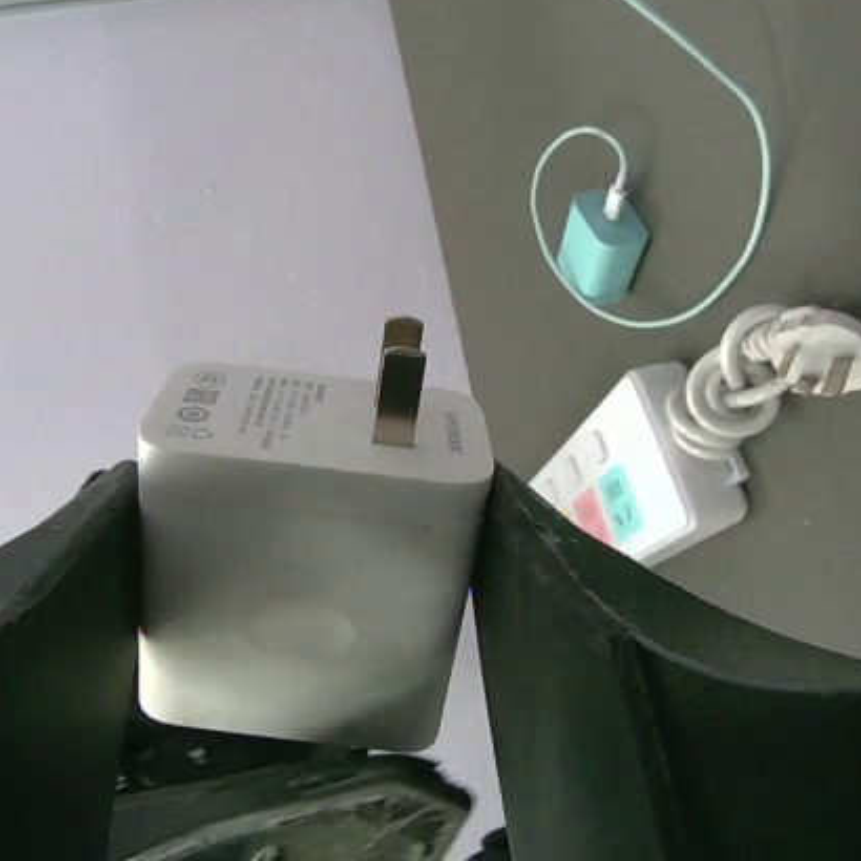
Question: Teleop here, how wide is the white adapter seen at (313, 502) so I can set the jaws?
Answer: 5.0 cm

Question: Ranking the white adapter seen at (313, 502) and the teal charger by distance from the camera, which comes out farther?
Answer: the teal charger

